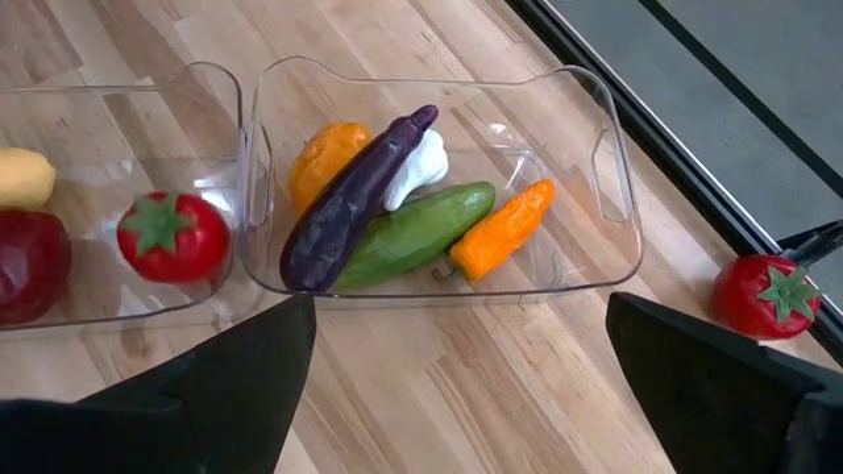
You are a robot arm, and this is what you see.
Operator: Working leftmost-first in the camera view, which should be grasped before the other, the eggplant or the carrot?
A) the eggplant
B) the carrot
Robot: A)
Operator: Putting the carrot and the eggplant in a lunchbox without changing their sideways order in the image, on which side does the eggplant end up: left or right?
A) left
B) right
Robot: A)
